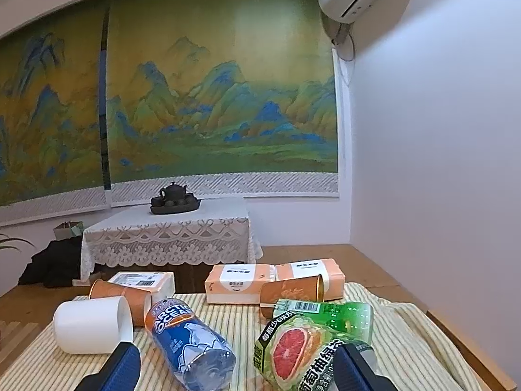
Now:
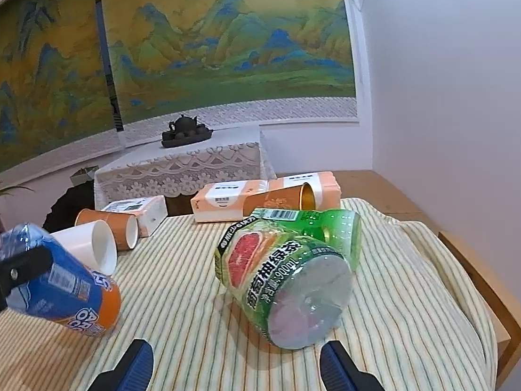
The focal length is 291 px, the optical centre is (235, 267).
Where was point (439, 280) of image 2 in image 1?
[434, 356]
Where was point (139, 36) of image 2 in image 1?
[136, 94]
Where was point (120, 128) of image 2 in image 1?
[107, 187]
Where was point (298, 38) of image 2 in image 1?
[287, 112]
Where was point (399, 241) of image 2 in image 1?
[396, 323]
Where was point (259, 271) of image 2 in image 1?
[311, 366]
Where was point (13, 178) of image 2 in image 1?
out of view
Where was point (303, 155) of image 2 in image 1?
[283, 229]
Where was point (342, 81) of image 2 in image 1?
[326, 157]
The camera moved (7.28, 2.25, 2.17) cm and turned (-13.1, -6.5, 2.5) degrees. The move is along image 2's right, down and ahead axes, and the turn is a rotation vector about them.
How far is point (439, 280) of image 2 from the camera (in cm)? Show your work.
Match in image 1: (434, 356)
Lens distortion: too large to triangulate
Depth by eye ≈ 28.4 cm
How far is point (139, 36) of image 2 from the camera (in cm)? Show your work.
Match in image 1: (136, 94)
Lens distortion: too large to triangulate
Depth by eye ≈ 129.9 cm
